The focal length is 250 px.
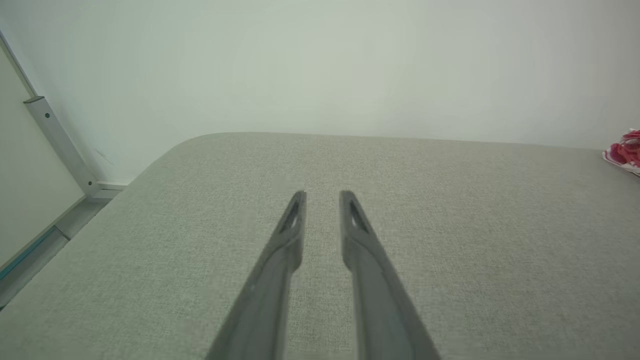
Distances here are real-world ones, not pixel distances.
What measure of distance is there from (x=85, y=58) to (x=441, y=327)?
82.3cm

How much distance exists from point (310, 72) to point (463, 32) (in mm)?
328

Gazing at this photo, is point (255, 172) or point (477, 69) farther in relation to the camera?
point (477, 69)

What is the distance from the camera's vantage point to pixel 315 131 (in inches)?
23.92

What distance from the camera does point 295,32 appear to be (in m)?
0.490

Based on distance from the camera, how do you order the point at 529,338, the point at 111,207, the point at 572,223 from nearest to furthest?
the point at 529,338 < the point at 572,223 < the point at 111,207

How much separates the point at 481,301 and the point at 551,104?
624 millimetres

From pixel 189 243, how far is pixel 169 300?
5.8 centimetres

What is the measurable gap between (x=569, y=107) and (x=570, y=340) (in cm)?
64.3

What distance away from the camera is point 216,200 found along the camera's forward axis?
28.8 centimetres

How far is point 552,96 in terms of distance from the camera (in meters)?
0.537

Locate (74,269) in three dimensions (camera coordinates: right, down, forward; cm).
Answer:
(-24.3, 8.0, 22.3)

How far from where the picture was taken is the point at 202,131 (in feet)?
2.015

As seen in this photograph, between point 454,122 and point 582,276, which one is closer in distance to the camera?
point 582,276

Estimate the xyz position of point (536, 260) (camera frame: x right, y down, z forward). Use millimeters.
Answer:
(208, 69, 222)

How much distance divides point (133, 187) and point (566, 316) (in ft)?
1.630

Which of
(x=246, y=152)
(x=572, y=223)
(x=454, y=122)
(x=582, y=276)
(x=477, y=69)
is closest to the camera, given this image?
(x=582, y=276)

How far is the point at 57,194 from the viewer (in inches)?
22.68

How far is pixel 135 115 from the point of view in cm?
59.3

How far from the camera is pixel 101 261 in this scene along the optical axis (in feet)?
0.747

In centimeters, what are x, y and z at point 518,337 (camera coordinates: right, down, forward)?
(15.0, 11.3, 17.2)

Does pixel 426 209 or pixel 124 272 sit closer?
pixel 124 272

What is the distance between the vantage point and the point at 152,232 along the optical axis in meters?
0.253
